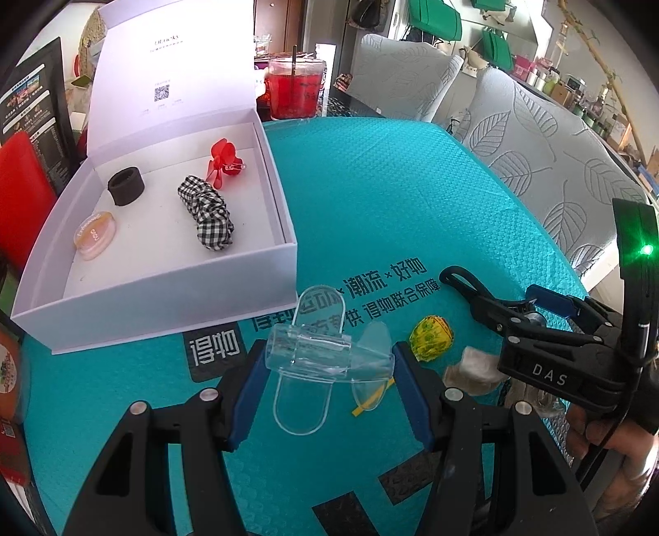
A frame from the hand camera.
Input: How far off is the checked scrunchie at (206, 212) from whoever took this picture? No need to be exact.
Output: 16 cm
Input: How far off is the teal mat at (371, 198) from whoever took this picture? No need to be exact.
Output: 23 cm
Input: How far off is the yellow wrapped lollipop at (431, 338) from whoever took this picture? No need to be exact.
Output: 13 cm
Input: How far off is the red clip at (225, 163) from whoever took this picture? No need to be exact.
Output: 20 cm
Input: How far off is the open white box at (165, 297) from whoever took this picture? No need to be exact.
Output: 11 cm
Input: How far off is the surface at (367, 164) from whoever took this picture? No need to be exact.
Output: 26 cm
